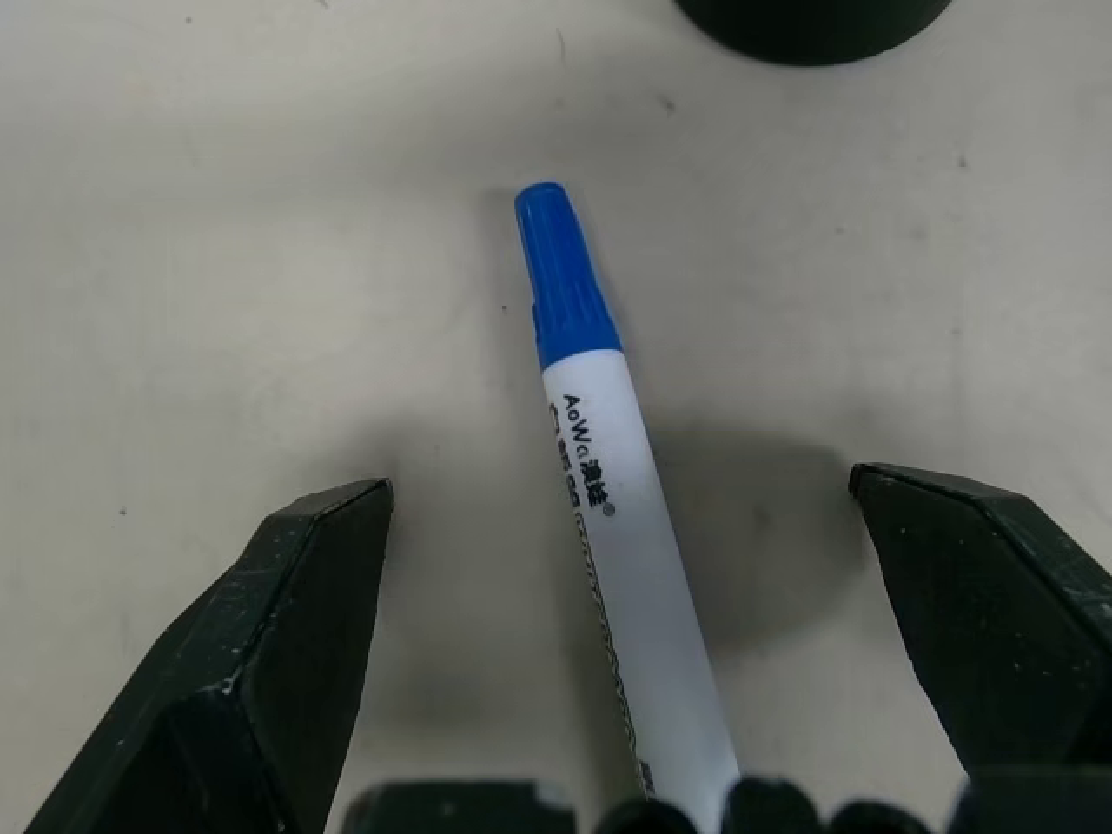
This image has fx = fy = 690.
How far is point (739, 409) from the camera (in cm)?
11.4
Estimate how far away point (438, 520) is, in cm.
11.2
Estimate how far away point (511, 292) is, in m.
0.12
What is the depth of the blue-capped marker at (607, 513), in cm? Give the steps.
Real span ≈ 1.3 cm
Edge pixels: (575, 521), (665, 499)
Span in pixels = √((665 − 575)² + (521 − 499)²) = 93 px
Distance = focal length × real span / span in pixels = 690 × 1.3 / 93 = 9.6 cm
